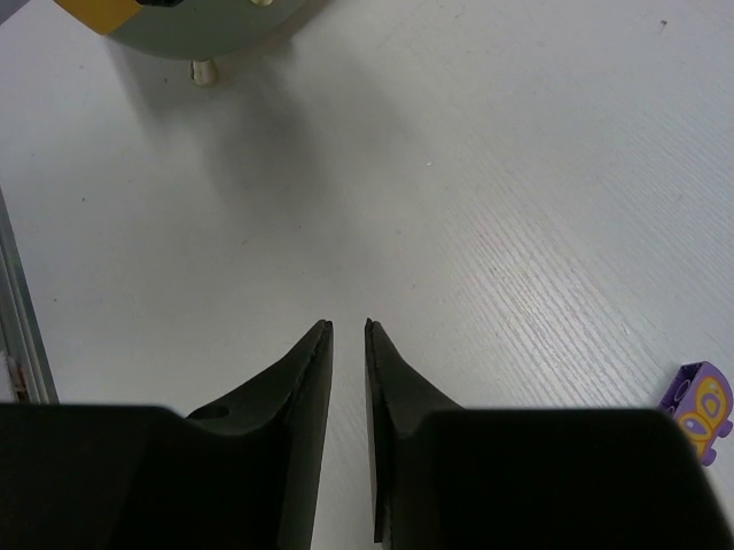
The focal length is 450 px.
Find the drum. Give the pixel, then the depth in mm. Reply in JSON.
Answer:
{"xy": [184, 29], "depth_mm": 332}

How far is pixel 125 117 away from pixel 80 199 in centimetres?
9.0

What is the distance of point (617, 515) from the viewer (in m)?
0.029

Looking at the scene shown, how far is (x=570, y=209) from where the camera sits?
11.17 inches

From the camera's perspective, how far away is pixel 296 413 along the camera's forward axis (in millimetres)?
77

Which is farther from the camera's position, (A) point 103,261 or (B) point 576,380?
(A) point 103,261

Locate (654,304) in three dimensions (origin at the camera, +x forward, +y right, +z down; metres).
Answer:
(0.256, 0.165, 0.013)

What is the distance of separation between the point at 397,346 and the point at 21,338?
1.130 ft

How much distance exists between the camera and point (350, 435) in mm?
288

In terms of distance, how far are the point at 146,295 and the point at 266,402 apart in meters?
0.328

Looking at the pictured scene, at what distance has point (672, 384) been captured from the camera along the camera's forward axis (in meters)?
0.243

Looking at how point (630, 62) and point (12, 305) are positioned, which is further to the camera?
point (12, 305)

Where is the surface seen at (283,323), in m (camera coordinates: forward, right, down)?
(0.322, -0.060, 0.030)

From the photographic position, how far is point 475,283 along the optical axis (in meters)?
0.290

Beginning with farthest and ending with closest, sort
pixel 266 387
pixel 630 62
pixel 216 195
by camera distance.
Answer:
pixel 216 195
pixel 630 62
pixel 266 387

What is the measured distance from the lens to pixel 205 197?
0.373 m

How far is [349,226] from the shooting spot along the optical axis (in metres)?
0.327

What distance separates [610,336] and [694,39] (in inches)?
7.99
